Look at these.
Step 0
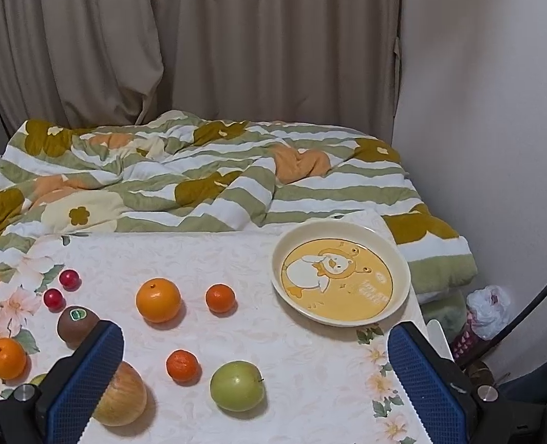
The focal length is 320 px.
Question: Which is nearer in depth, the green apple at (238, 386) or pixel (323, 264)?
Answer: The nearer one is the green apple at (238, 386).

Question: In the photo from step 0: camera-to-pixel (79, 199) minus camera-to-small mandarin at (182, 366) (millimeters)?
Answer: 534 mm, approximately.

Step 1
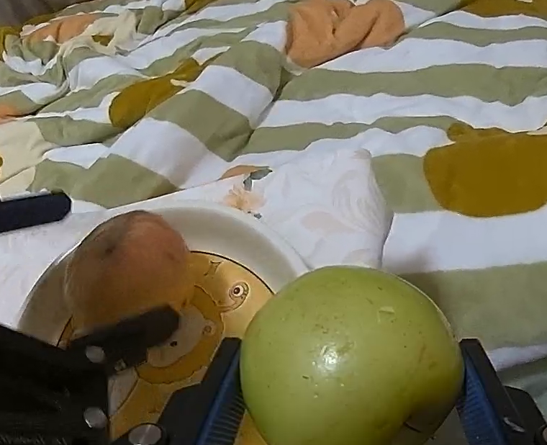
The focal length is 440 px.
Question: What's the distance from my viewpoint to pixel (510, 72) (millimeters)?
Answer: Its depth is about 564 mm.

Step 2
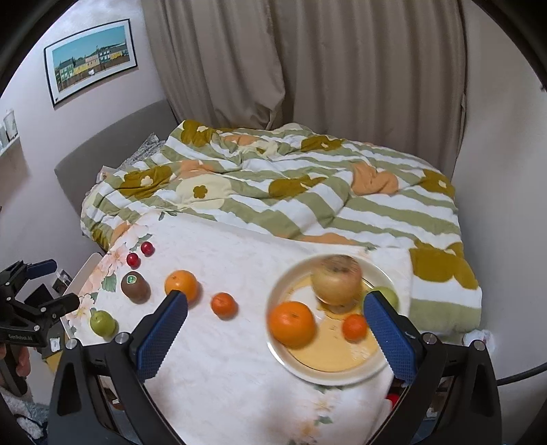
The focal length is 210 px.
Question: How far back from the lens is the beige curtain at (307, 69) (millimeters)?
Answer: Estimated at 950 mm.

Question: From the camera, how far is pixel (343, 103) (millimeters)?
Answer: It's roughly 1064 mm from the lens.

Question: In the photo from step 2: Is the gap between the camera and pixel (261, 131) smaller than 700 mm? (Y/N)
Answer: N

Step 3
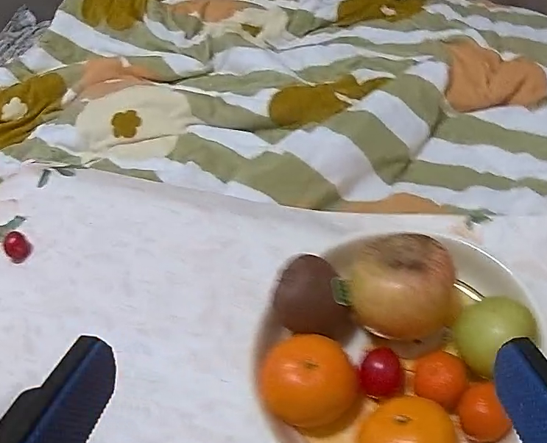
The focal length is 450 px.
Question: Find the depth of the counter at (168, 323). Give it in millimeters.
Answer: 354 mm, roughly.

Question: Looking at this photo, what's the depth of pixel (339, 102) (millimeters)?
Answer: Around 761 mm.

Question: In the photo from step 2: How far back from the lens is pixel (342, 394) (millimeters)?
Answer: 201 mm, roughly.

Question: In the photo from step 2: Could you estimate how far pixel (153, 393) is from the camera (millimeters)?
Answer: Around 211 mm.

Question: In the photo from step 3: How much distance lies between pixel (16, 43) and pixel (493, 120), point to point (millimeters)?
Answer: Roughly 1442 mm.

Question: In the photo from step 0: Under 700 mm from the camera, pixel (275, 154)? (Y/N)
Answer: N

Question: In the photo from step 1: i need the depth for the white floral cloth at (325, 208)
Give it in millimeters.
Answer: That's 266 mm.

